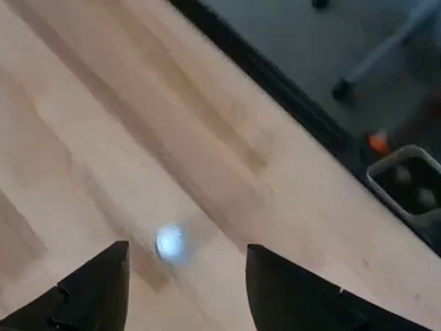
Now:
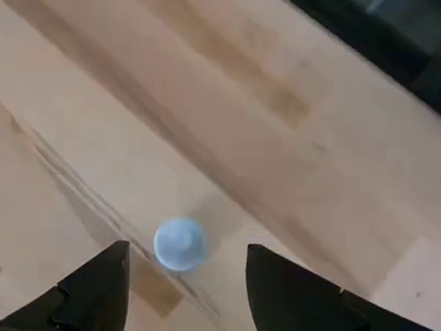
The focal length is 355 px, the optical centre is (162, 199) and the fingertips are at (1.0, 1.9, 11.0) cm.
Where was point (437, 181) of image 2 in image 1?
[347, 220]
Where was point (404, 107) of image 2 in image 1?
[331, 170]
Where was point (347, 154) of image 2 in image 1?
[290, 197]
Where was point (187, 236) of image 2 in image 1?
[178, 239]
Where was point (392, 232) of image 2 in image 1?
[314, 250]
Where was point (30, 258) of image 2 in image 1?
[69, 244]
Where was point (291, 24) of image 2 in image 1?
[263, 106]
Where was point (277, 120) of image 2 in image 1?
[246, 170]
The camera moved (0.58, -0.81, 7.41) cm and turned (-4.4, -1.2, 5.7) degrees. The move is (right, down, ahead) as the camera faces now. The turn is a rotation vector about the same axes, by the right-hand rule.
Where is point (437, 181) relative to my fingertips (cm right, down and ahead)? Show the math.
Match in image 1: (347, 220)
Lens distortion: small
With the camera's turn undone = (347, 220) rotated by (4.4, 1.2, -5.7) degrees = (356, 174)
Shift in x = 356 - 437 = -81 px
Pixels from centre = 356 - 162 = 194 px
Depth = (focal length × move right - pixels from centre × move ahead) / shift = (355 × 0.58 - 194 × 7.41) / (-81) = (205.9 - 1437.54) / (-81) = -1231.64 / (-81) = 15.2 cm
Right of the camera ≈ 12.0 cm
Down from the camera ≈ -0.8 cm
From the fingertips = (right, down, depth) - fingertips = (12.0, -0.8, 15.2) - (1.0, 1.9, 11.0) = (11.0, -2.7, 4.2) cm
Between the fingers? no
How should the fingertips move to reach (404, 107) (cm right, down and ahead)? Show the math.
Match in image 1: (331, 170)
Lens distortion: small
With the camera's turn undone = (331, 170) rotated by (4.4, 1.2, -5.7) degrees = (337, 124)
Shift in x = 337 - 404 = -67 px
Pixels from centre = 337 - 162 = 175 px
Depth = (focal length × move right - pixels from centre × move ahead) / shift = (355 × 0.58 - 175 × 7.41) / (-67) = (205.9 - 1296.75) / (-67) = -1090.85 / (-67) = 16.3 cm
Right of the camera ≈ 11.3 cm
Down from the camera ≈ -4.3 cm
From the fingertips = (right, down, depth) - fingertips = (11.3, -4.3, 16.3) - (1.0, 1.9, 11.0) = (10.3, -6.2, 5.3) cm
Between the fingers? no
